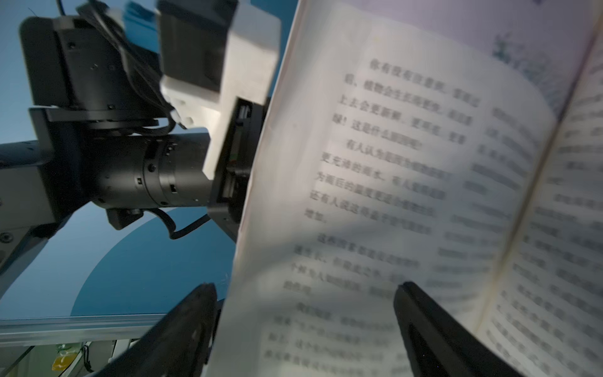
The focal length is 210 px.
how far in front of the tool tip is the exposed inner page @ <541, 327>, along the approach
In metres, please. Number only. 0.015
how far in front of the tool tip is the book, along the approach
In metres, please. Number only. 0.035
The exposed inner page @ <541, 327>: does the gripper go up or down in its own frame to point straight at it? down
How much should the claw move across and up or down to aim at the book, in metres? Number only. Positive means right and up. (0.063, 0.043)
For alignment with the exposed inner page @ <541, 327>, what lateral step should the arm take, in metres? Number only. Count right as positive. 0.142
